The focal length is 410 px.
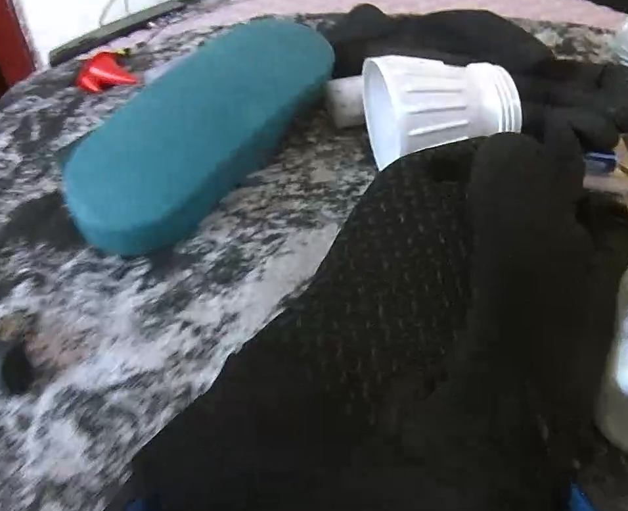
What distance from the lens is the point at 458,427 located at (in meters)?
0.08

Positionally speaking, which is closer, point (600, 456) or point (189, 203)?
point (600, 456)

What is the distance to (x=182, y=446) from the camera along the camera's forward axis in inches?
3.18

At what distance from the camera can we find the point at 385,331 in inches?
3.72

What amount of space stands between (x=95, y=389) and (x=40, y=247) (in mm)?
111

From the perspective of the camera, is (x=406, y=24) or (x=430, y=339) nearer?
(x=430, y=339)

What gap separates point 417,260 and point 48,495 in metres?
0.14

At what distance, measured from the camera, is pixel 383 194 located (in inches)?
4.82

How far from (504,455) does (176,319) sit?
0.412 ft

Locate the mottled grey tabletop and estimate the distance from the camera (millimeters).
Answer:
(34, 448), 124 millimeters

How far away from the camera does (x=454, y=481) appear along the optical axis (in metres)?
0.07

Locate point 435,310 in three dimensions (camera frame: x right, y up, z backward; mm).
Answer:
(28, -12, -96)

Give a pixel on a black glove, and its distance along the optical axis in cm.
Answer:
[395, 335], 9.4 cm

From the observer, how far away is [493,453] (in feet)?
0.24

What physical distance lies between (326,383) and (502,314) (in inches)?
1.68

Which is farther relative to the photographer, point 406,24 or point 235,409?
point 406,24

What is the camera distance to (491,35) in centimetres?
20.8

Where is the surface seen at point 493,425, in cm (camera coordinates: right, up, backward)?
(3.6, -3.3, -7.5)

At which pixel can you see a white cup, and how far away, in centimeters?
(435, 104), 15.8 centimeters

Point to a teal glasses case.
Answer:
[192,137]

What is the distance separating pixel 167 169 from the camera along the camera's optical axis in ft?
0.56
